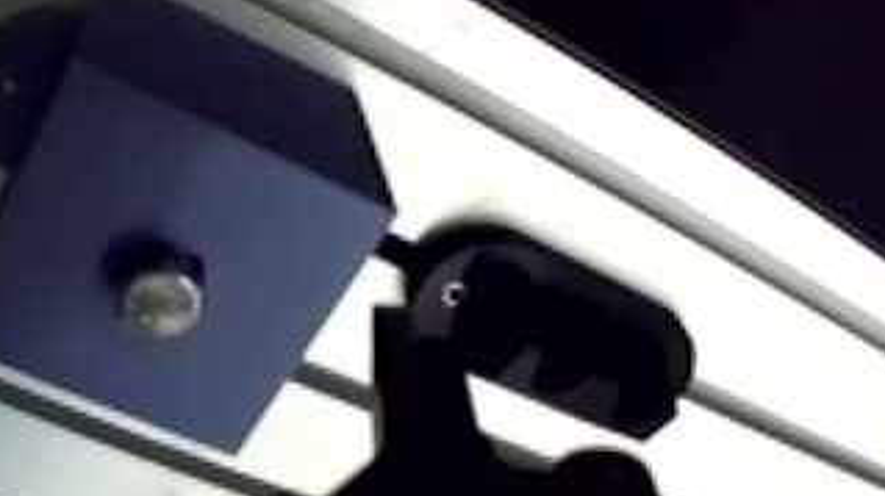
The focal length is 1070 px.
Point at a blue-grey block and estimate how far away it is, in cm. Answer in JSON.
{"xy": [198, 142], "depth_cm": 21.3}
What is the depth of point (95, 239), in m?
0.22
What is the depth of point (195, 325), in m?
0.23
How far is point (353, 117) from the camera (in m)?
0.26
